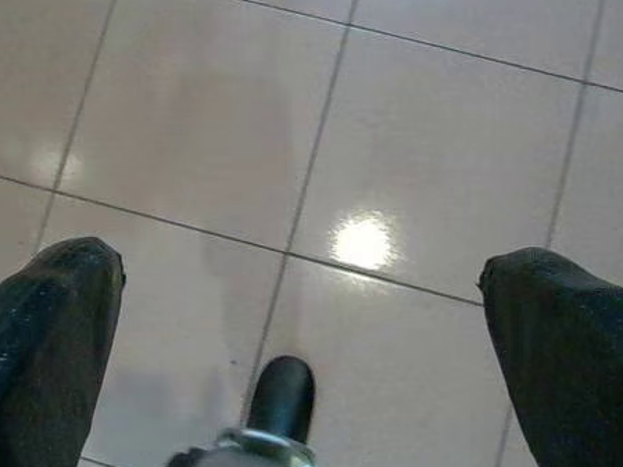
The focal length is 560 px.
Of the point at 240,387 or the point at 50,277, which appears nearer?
the point at 50,277

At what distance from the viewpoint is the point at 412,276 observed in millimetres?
670

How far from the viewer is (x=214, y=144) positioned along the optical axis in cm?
68.5

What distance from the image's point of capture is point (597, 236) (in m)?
0.690

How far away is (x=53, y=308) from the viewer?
2.70 inches

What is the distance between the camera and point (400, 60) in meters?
0.709

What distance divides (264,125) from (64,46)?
275 mm

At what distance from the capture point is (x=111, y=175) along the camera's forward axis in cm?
67.5

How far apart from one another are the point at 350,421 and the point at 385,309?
0.132 metres

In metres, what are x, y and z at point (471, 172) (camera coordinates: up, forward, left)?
(0.072, 0.693, -0.188)

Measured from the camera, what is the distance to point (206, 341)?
651 mm

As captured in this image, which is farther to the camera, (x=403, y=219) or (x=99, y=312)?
(x=403, y=219)

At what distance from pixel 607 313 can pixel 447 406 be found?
0.607 metres

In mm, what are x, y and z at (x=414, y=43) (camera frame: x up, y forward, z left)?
(233, 712, -124)

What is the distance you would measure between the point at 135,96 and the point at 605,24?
582 millimetres

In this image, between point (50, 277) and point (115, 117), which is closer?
point (50, 277)

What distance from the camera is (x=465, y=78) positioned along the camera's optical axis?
27.94 inches

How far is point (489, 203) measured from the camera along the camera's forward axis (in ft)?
2.259

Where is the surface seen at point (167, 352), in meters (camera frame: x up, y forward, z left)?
(-0.139, 0.645, 0.168)

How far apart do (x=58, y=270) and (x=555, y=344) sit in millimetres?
69

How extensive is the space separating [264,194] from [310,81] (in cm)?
15.2
